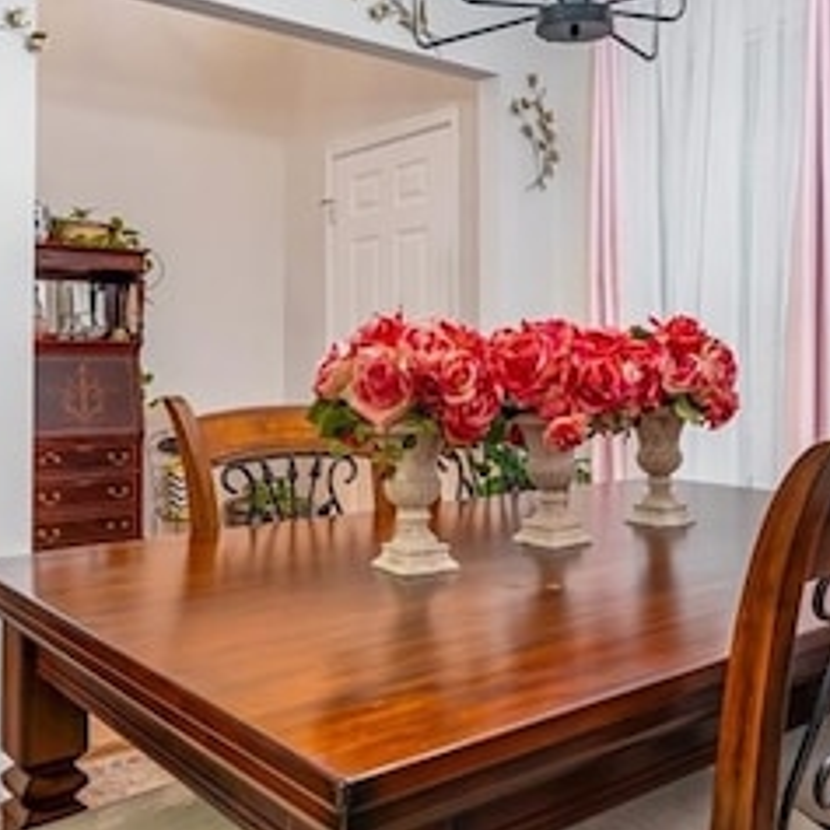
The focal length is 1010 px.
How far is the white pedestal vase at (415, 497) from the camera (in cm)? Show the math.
Edge pixels: (417, 434), (438, 576)
True size ≈ 21.0 cm
Size in pixels = √((438 − 417)² + (576 − 434)²) = 144 px
Distance from the camera = focal length × true size ÷ size in pixels = 1010 × 21.0 ÷ 144 = 147.3 cm
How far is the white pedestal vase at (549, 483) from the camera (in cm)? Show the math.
Edge pixels: (538, 419), (534, 550)
True size ≈ 22.1 cm
Size in pixels = √((538 − 534)² + (550 − 419)²) = 131 px
Distance from the camera = focal length × true size ÷ size in pixels = 1010 × 22.1 ÷ 131 = 170.4 cm
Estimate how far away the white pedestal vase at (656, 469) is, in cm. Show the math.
Edge pixels: (661, 409), (661, 530)
True size ≈ 22.5 cm
Size in pixels = 530 − 409 = 121 px
Distance from the camera = focal length × true size ÷ size in pixels = 1010 × 22.5 ÷ 121 = 187.8 cm
